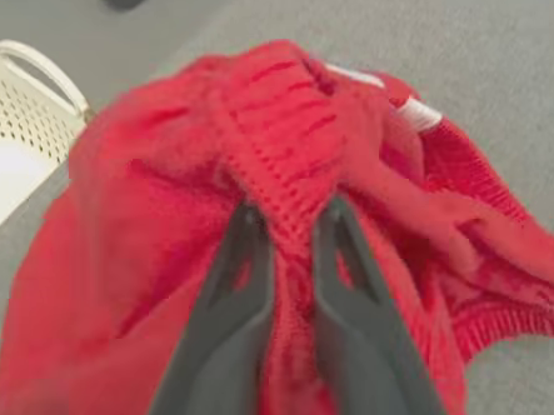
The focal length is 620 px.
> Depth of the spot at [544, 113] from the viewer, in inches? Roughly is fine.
11 inches
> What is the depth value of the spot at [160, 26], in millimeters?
801 millimeters
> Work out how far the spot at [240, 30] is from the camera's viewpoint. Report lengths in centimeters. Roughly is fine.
32 centimeters
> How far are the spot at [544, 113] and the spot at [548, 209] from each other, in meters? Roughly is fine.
0.06 meters
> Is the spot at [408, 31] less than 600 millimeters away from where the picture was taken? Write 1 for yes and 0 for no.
1
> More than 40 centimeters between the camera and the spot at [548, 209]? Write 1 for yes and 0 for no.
0
